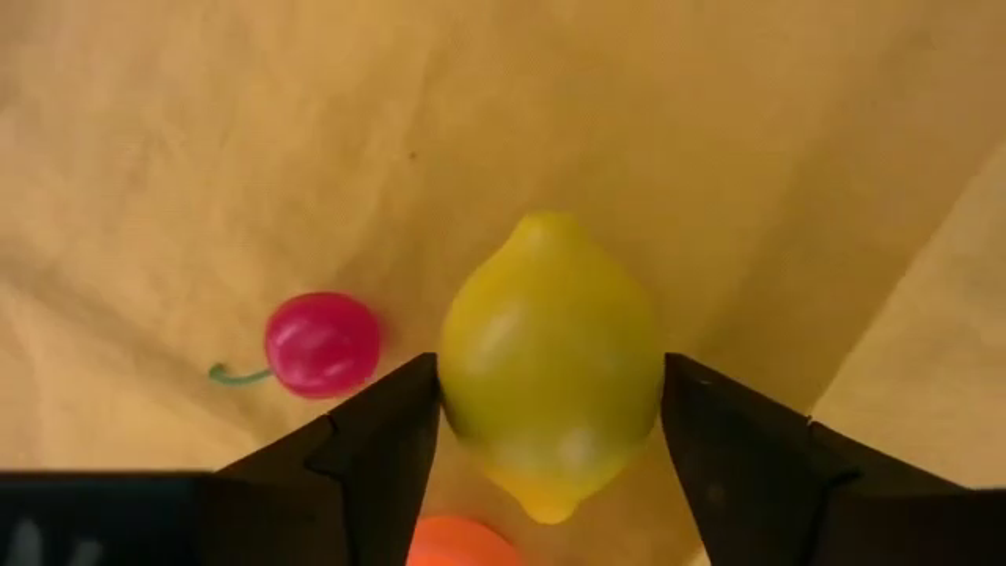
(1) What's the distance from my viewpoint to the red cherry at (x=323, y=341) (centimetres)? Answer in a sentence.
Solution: In camera coordinates, the red cherry at (x=323, y=341) has a depth of 11.1 centimetres.
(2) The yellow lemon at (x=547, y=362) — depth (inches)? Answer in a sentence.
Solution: The yellow lemon at (x=547, y=362) lies at roughly 3.5 inches from the camera.
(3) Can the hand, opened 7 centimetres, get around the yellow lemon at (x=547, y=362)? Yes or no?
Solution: Yes
